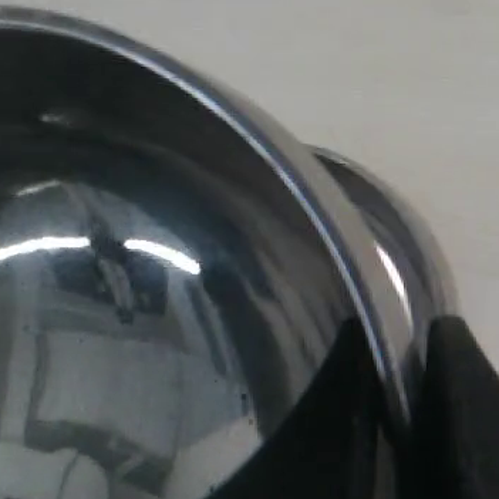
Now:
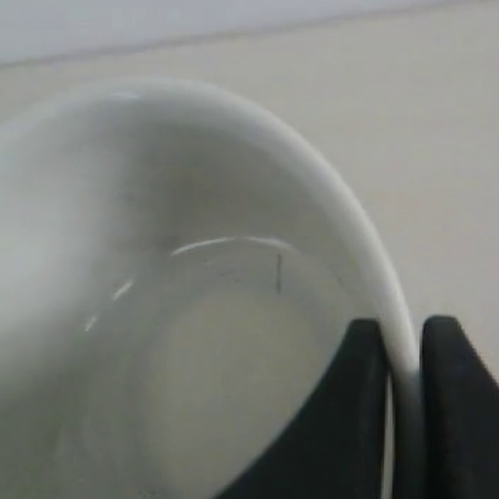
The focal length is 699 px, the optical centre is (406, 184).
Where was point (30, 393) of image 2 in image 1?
out of view
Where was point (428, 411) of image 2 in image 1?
on the gripper
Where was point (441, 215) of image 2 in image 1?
out of view
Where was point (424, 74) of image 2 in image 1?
out of view
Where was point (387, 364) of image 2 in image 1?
on the gripper
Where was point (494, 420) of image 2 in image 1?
on the gripper
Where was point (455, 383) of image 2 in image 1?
on the gripper
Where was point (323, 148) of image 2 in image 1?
out of view
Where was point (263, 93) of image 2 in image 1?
out of view
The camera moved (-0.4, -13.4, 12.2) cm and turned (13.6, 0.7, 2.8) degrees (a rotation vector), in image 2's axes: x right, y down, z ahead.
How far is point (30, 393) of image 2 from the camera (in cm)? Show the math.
Same point in image 1: out of view, so can't triangulate
Estimated depth ≈ 14.2 cm
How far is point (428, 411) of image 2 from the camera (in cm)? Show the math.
Same point in image 1: it moves with the camera, so can't triangulate
Estimated depth ≈ 8.8 cm
